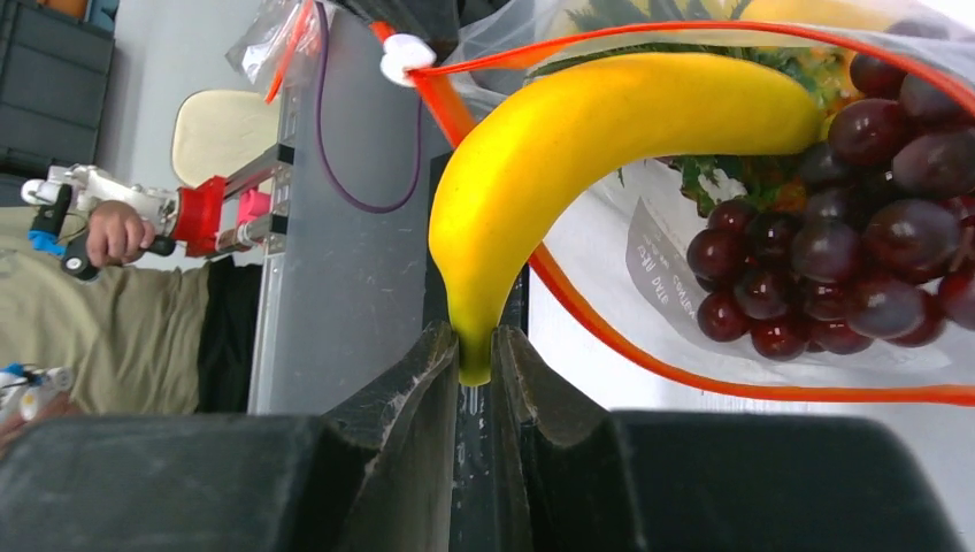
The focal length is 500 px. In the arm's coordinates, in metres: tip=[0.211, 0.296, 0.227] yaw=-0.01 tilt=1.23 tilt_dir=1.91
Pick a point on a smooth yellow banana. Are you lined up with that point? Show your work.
Smooth yellow banana: pixel (628, 108)
Spot straight below the gripper: (729, 359)
Gap right in the image ≈ 0.050 m, ignoring height (the point only appears left of the landing spot because of the viewpoint)
Gap up in the image ≈ 0.057 m
Image right, in the arm's axes = (cos(yaw), sin(yaw)) = (cos(-0.01), sin(-0.01)) = (1.000, -0.010)
Image up, in the arm's axes = (-sin(yaw), cos(yaw)) = (0.010, 1.000)
Move = gap right × image right + gap up × image up = 0.050 × (1.000, -0.010) + 0.057 × (0.010, 1.000) = (0.051, 0.057) m
Target = tip + move = (0.211, 0.296) + (0.051, 0.057) = (0.262, 0.353) m
Length of the move = √(0.051² + 0.057²) = 0.076 m
Lined up (within 0.02 m)? 0.076 ≥ 0.02, so no
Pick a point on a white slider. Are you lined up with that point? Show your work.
White slider: pixel (407, 56)
Spot straight below the gripper: (729, 359)
Gap right in the image ≈ -0.011 m
Gap up in the image ≈ 0.089 m
Image right, in the arm's axes = (cos(yaw), sin(yaw)) = (cos(-0.01), sin(-0.01)) = (1.000, -0.010)
Image up, in the arm's axes = (-sin(yaw), cos(yaw)) = (0.010, 1.000)
Move = gap right × image right + gap up × image up = -0.011 × (1.000, -0.010) + 0.089 × (0.010, 1.000) = (-0.010, 0.089) m
Target = tip + move = (0.211, 0.296) + (-0.010, 0.089) = (0.201, 0.385) m
Length of the move = √((-0.010)² + 0.089²) = 0.090 m
Lined up (within 0.02 m)? 0.090 ≥ 0.02, so no
